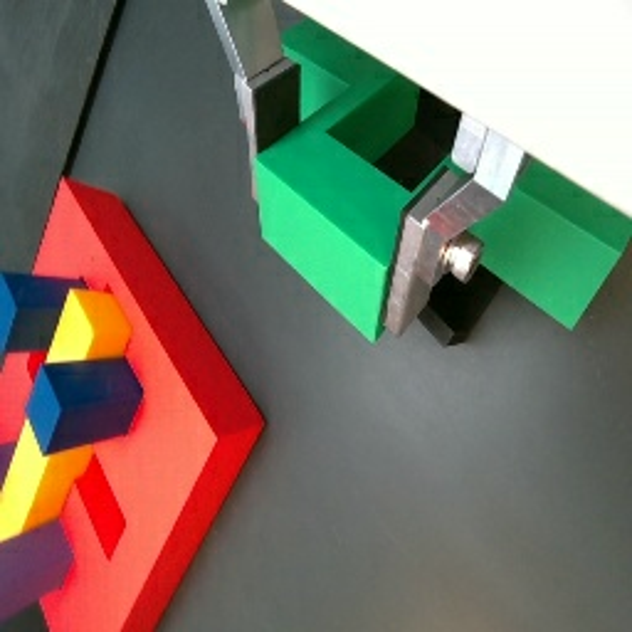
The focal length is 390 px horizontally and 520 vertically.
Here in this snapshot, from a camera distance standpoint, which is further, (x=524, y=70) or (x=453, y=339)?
(x=453, y=339)

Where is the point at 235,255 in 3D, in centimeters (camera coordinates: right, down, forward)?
(-5.6, -3.7, 29.8)

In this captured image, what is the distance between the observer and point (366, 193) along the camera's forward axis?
14.1cm

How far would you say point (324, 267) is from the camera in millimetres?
146

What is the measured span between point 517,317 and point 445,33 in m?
0.162

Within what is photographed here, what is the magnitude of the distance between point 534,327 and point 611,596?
0.100m

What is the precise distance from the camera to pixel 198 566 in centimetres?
31.4

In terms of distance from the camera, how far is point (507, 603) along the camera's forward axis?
20.2 centimetres

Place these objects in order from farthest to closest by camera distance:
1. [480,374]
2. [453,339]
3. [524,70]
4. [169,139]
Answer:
[169,139], [480,374], [453,339], [524,70]

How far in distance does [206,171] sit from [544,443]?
274 millimetres

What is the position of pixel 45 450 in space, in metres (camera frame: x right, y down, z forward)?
(-0.157, 0.059, 0.229)

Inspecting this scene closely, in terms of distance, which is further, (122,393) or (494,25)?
(122,393)

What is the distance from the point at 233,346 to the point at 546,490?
0.697 ft

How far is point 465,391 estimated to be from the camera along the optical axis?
0.214 metres

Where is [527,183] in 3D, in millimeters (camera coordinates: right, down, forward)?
(81, -38, 143)

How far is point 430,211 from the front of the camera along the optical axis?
4.26 inches

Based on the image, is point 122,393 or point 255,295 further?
point 255,295

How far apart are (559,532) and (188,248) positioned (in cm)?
29.0

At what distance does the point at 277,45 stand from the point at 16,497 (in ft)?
1.067

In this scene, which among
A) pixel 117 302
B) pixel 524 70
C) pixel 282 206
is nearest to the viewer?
pixel 524 70

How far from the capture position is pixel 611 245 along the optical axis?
0.423ft

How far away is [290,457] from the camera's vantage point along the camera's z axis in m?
0.271

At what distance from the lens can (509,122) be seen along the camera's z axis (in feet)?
0.226
